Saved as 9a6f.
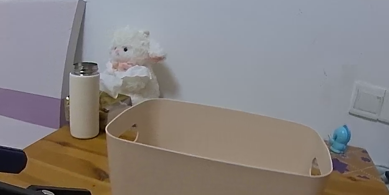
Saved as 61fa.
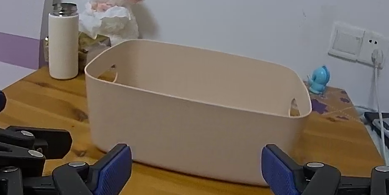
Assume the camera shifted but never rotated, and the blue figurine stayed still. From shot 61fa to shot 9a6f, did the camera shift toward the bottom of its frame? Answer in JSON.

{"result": "no"}

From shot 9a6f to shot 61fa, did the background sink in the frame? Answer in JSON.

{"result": "no"}

